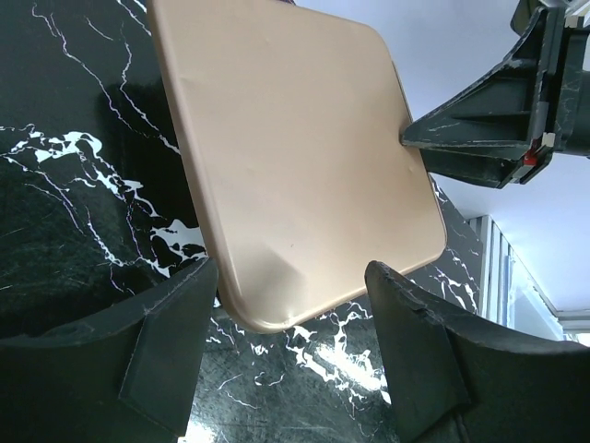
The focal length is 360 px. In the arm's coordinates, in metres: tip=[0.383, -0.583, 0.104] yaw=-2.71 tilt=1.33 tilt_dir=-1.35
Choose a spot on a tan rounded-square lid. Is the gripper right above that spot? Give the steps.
Tan rounded-square lid: pixel (288, 101)
Spot straight below the gripper: (262, 279)
Gap right in the picture ≈ 0.007 m
Gap up in the picture ≈ 0.101 m
Picture right, in the arm's axes = (cos(yaw), sin(yaw)) = (cos(-2.71), sin(-2.71)) = (-0.908, -0.418)
Picture up, in the arm's axes = (-sin(yaw), cos(yaw)) = (0.418, -0.908)
Move = gap right · picture right + gap up · picture up = 0.007 · (-0.908, -0.418) + 0.101 · (0.418, -0.908) = (0.036, -0.095) m
Goal = tip + move = (0.383, -0.583) + (0.036, -0.095) = (0.419, -0.678) m
Distance to move = √(0.036² + (-0.095)²) = 0.102 m
Lined up (within 0.02 m)? 0.102 ≥ 0.02, so no
